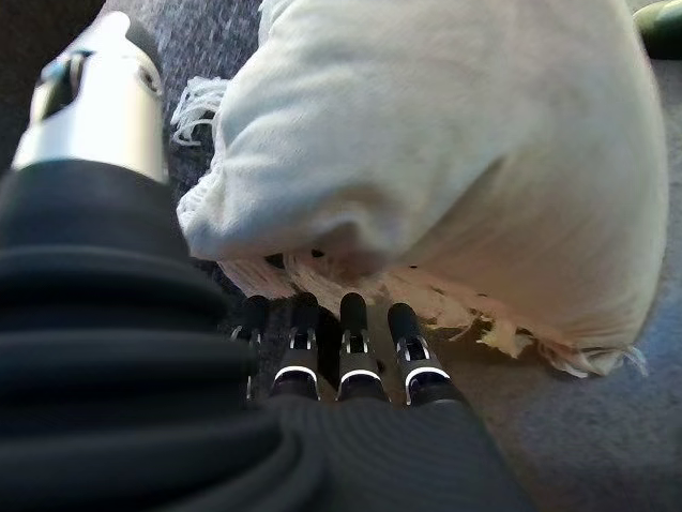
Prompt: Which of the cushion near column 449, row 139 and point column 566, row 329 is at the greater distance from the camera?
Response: point column 566, row 329

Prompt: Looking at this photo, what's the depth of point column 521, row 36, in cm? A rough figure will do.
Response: 16

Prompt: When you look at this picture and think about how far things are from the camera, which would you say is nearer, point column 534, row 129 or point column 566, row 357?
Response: point column 534, row 129

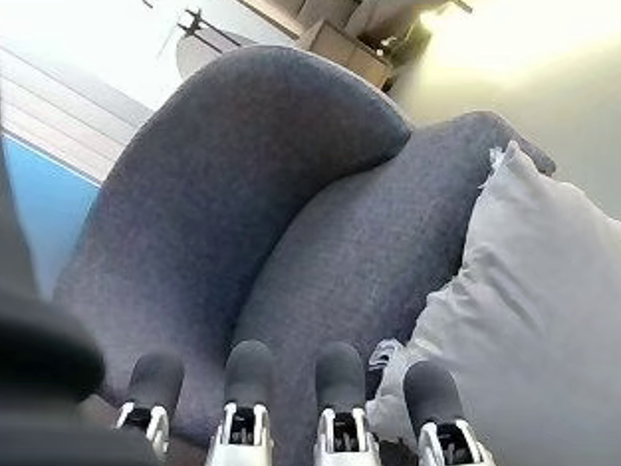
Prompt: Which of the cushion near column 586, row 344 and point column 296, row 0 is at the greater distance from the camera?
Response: point column 296, row 0

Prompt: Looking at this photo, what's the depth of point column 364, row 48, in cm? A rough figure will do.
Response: 230

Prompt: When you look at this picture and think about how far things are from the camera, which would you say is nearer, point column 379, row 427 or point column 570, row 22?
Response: point column 379, row 427

